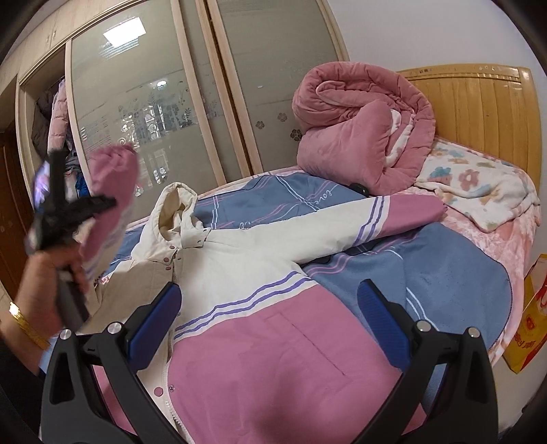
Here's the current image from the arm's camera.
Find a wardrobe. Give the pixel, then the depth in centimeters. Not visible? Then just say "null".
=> column 205, row 102, 98.8 cm
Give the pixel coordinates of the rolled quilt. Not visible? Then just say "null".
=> column 359, row 130
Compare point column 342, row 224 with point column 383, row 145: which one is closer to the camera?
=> Point column 342, row 224.
